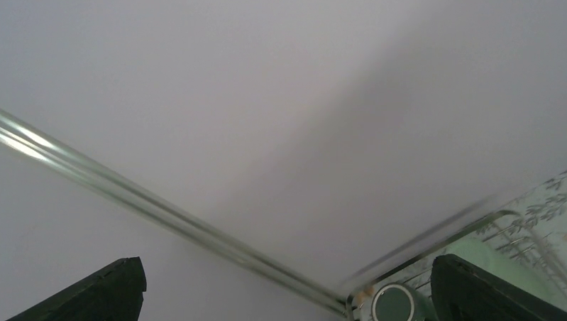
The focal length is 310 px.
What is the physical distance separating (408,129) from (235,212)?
314 millimetres

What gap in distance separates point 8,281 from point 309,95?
0.407 meters

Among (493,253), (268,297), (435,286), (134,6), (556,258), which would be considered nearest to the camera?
(435,286)

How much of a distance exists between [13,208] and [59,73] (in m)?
0.179

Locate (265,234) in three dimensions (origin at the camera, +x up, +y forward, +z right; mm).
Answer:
(-139, 576, -35)

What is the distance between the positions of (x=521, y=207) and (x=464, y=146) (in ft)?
0.555

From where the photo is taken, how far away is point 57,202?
0.414 metres

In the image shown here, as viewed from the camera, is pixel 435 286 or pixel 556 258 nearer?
pixel 435 286

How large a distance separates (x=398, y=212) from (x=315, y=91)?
283mm

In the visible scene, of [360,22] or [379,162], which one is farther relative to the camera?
[379,162]

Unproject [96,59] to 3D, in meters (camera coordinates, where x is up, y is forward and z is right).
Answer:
(0.127, 0.382, -0.236)

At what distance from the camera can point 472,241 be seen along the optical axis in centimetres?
39.5

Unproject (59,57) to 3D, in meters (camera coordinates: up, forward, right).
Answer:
(0.129, 0.380, -0.282)

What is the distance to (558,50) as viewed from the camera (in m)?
0.389

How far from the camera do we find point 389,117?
0.439 m

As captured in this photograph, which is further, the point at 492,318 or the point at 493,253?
the point at 493,253

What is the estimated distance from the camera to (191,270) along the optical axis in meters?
0.490

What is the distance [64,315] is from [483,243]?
0.444 metres

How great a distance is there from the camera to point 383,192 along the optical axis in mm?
523

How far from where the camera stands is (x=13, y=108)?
1.374 feet

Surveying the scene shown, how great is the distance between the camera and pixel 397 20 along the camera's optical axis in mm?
364

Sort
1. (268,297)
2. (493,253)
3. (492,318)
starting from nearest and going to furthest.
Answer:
(492,318)
(493,253)
(268,297)

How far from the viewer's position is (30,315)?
0.196 feet
